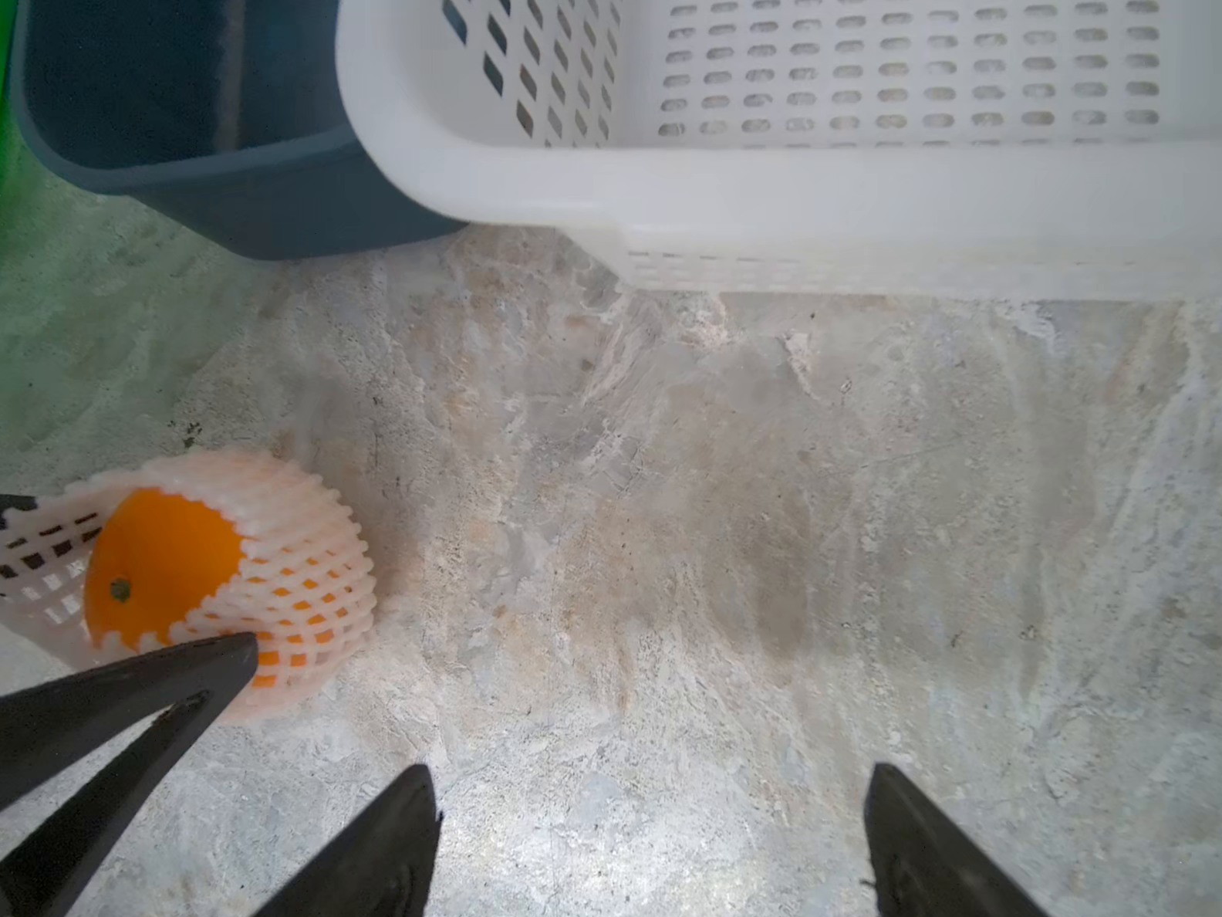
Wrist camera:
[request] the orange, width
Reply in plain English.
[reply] About 5.2 cm across.
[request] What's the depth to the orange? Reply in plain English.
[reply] Around 16.0 cm.
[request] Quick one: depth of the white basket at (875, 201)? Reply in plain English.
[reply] The camera is 8.5 cm from the white basket at (875, 201).
